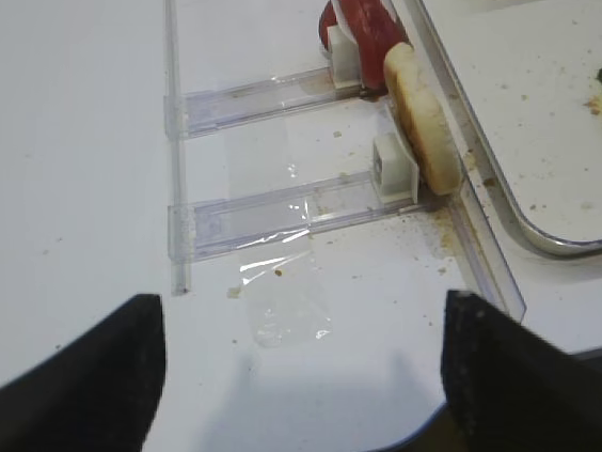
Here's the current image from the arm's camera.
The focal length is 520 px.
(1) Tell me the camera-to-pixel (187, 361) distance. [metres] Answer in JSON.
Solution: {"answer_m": 0.29}
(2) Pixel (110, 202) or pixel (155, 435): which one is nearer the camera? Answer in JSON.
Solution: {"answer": "pixel (155, 435)"}
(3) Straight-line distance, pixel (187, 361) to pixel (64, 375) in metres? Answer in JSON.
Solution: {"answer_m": 0.21}
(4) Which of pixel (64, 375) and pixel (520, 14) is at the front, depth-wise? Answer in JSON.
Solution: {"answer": "pixel (64, 375)"}
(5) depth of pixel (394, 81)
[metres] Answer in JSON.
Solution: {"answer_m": 0.27}
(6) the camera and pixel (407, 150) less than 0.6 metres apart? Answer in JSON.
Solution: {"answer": true}
